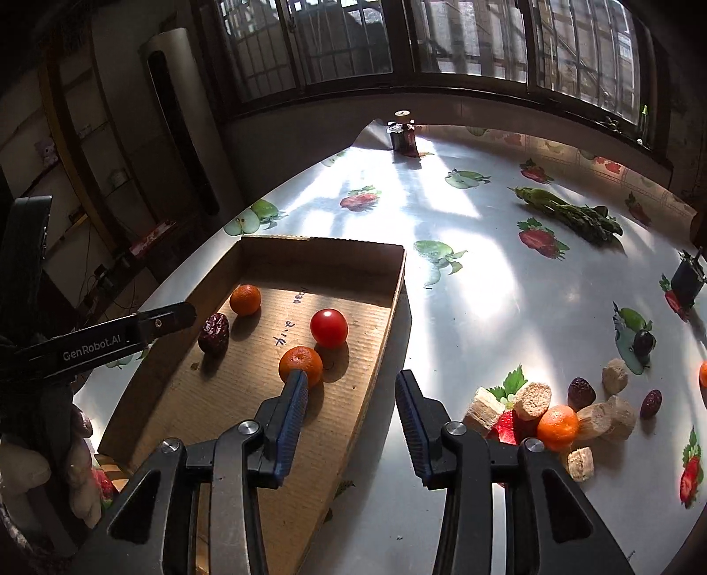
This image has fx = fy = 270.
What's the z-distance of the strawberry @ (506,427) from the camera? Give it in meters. 0.154 meters
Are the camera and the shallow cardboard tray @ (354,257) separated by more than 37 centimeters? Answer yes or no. no
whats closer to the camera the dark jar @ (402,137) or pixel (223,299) pixel (223,299)
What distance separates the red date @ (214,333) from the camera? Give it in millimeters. 229 millimeters
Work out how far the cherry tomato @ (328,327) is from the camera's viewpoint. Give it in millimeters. 205 millimeters
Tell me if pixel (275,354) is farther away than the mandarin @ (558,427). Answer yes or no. yes
